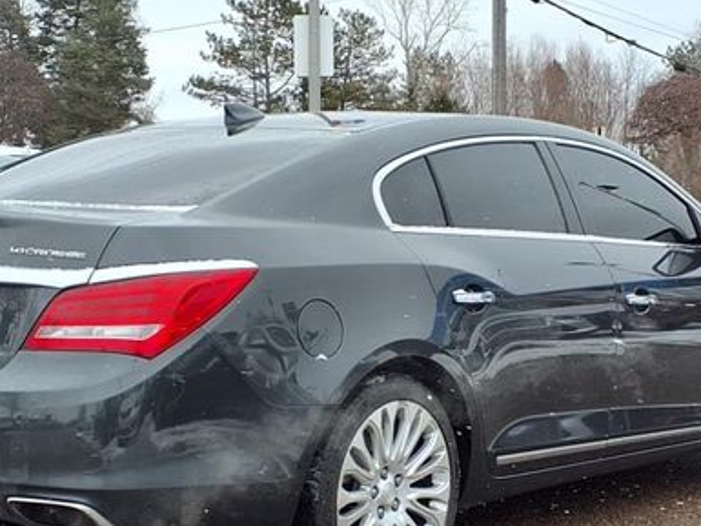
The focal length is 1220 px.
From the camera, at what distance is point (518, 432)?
404cm

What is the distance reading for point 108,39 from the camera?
170ft

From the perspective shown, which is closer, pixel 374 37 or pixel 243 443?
pixel 243 443

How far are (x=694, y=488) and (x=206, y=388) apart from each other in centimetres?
288

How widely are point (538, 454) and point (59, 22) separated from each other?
178 feet

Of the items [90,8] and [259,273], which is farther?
[90,8]

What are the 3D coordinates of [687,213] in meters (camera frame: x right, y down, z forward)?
(1.39, -0.20, 5.13)

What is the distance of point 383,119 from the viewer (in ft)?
14.1

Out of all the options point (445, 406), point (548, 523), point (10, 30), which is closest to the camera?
point (445, 406)

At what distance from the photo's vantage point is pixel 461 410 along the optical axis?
384 cm

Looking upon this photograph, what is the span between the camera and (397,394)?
3.60 metres

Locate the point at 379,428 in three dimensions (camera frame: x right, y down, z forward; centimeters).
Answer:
(9, 48, 356)

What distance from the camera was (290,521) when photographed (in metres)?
3.37

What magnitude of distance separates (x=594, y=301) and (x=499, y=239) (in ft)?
1.56

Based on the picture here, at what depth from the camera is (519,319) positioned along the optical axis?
4.01 m

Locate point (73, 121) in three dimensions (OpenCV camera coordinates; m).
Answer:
(-11.32, -5.81, 50.06)

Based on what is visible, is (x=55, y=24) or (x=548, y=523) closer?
(x=548, y=523)

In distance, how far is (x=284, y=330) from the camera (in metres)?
3.33

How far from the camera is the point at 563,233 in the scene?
4.41m

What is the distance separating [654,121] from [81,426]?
41638mm

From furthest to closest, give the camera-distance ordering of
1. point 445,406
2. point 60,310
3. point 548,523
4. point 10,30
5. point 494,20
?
point 10,30, point 494,20, point 548,523, point 445,406, point 60,310

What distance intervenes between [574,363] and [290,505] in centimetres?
133

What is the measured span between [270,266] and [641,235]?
198 centimetres
